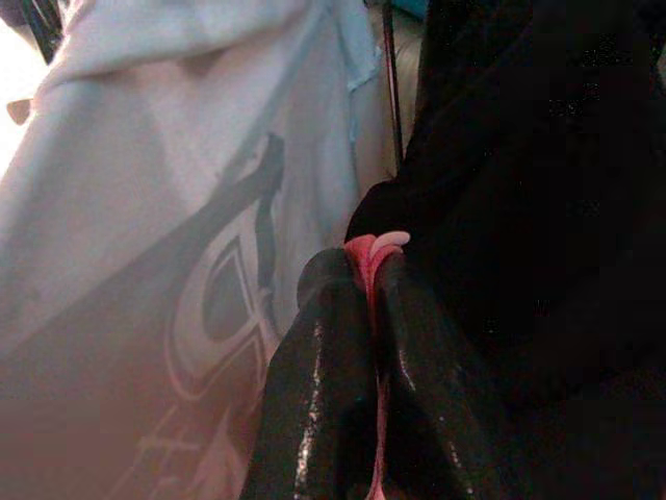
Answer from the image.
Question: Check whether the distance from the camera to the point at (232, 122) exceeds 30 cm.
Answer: no

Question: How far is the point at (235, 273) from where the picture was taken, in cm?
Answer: Depth: 19.5 cm.

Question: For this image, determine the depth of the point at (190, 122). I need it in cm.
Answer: The point at (190, 122) sits about 14.4 cm away.

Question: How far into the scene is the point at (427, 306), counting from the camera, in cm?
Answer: I'd say 6.9 cm.

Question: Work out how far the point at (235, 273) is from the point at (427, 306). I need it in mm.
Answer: About 140 mm, straight-line.

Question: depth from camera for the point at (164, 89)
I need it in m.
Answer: 0.128 m.

